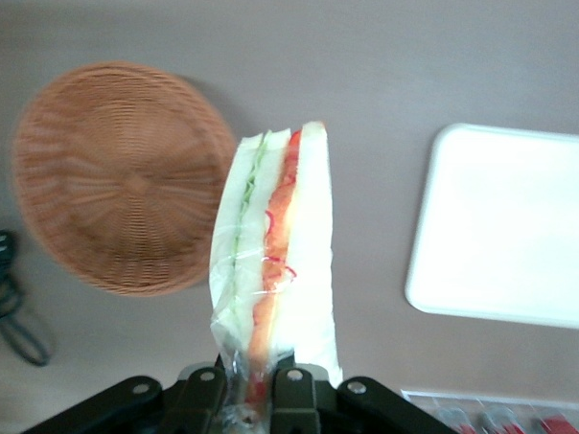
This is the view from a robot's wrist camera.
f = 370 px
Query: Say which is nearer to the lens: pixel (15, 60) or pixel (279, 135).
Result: pixel (279, 135)
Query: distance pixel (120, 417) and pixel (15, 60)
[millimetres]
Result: 552
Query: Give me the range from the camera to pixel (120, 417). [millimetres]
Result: 96
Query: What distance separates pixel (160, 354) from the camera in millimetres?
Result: 577
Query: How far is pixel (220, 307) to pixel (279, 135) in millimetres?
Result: 91
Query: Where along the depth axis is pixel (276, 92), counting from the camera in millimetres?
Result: 476
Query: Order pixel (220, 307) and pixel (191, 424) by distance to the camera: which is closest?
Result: pixel (191, 424)
